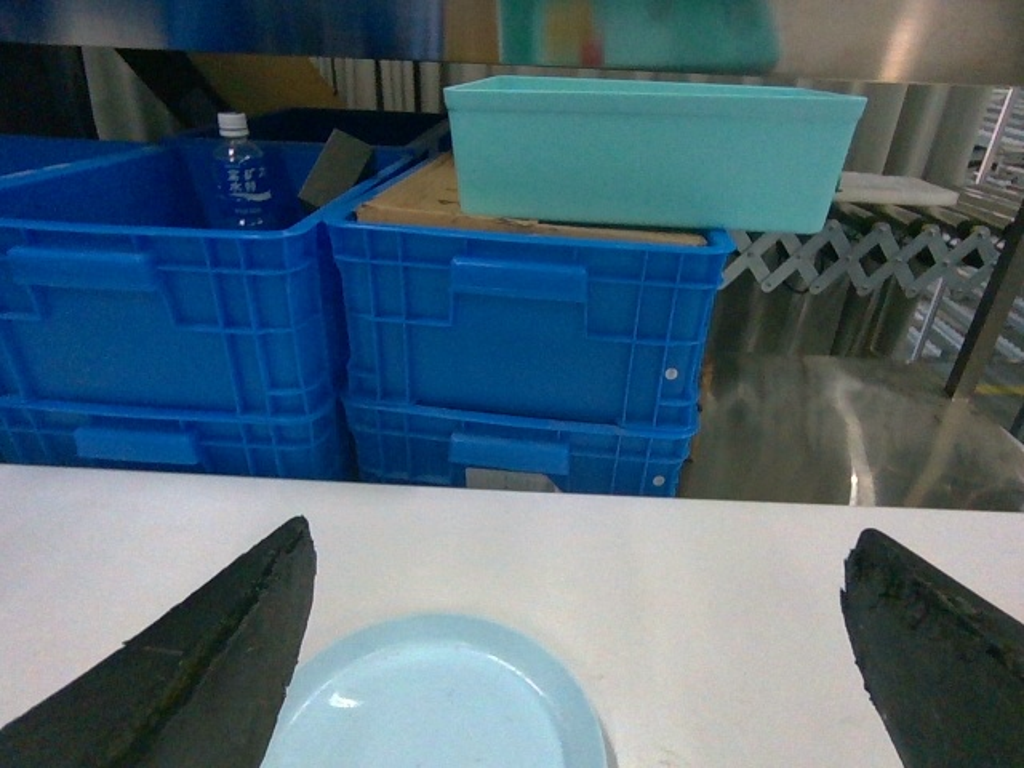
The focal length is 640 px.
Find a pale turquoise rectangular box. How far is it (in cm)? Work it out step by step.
Position in the image: (637, 152)
Endpoints: (454, 144), (842, 162)
Size in the image = √((842 − 454)² + (162 − 144)²) = 388 px
True size ≈ 30.5 cm
Depth = focal length × true size / size in the image = 640 × 30.5 / 388 = 50.3 cm
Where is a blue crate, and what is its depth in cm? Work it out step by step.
Position in the image: (413, 444)
Endpoints: (354, 438), (681, 466)
Size in the image = √((681 − 354)² + (466 − 438)²) = 328 px
True size ≈ 29.4 cm
Depth = focal length × true size / size in the image = 640 × 29.4 / 328 = 57.4 cm
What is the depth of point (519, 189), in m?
0.528
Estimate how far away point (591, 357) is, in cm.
52.8
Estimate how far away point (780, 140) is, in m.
0.487
